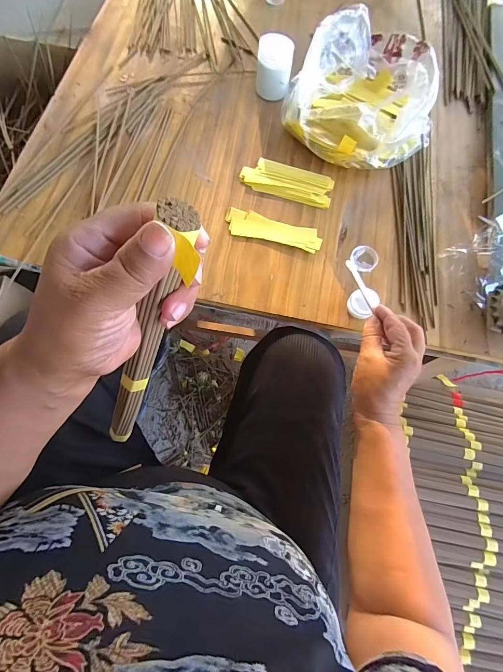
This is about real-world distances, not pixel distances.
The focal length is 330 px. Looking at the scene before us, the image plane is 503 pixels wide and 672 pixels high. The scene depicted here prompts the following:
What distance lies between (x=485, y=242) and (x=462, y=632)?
0.717 meters

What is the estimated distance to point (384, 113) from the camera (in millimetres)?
522

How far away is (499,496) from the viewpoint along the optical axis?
0.714m

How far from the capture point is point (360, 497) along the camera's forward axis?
1.086 ft

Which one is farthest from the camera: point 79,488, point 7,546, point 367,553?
point 367,553

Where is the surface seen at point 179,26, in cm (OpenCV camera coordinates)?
(-13.0, -56.2, 59.5)

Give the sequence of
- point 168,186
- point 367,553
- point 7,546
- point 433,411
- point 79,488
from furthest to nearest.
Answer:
point 433,411
point 168,186
point 367,553
point 79,488
point 7,546

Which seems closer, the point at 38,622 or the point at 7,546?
the point at 38,622

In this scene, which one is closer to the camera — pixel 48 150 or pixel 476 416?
pixel 48 150

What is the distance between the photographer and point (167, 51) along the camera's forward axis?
0.574 metres

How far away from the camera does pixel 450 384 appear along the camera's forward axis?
0.817m

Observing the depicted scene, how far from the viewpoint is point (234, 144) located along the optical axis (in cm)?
52.0

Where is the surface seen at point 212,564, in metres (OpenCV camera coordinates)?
(-0.025, 0.148, 0.212)

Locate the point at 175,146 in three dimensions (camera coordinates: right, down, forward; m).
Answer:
(-0.119, -0.296, 0.511)

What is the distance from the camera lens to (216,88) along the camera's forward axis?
55.6cm

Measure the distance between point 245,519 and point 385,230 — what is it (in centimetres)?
42.5

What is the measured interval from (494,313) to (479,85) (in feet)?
1.469

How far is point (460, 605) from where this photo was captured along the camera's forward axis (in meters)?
0.618

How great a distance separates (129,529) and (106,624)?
2.44 inches

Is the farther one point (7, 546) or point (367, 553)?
point (367, 553)

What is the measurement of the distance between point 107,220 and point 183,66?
1.904 ft

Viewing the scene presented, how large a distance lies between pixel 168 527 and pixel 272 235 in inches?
14.94

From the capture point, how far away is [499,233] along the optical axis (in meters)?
0.440
